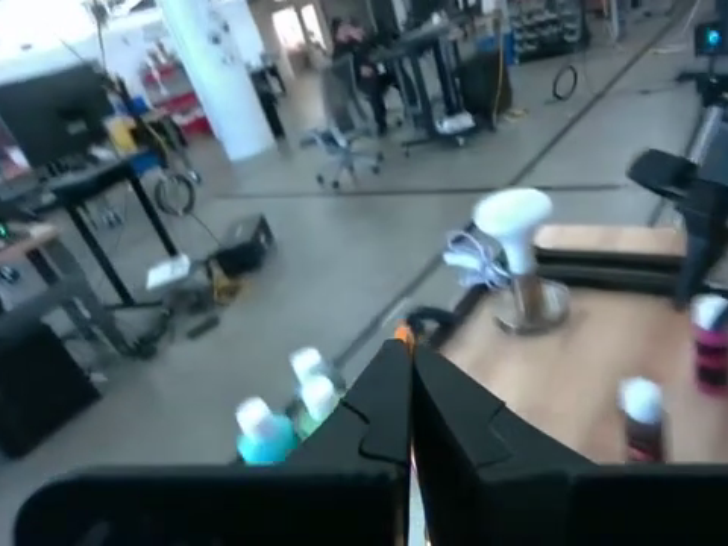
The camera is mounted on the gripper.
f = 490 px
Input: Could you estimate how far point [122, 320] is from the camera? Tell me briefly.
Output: In this image, the depth of point [122, 320] is roughly 3.06 m.
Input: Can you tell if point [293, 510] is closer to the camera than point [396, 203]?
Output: yes
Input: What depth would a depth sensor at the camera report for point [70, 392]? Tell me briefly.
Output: Seen from the camera, point [70, 392] lies at a depth of 2.39 m.
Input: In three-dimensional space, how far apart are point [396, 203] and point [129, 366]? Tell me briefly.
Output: The direct distance between point [396, 203] and point [129, 366] works out to 1.99 m.
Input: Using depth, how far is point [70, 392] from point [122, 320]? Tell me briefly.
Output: The direct distance between point [70, 392] and point [122, 320] works out to 0.74 m.
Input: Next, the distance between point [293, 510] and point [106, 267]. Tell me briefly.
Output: The segment joining point [293, 510] and point [106, 267] has a length of 3.35 m.
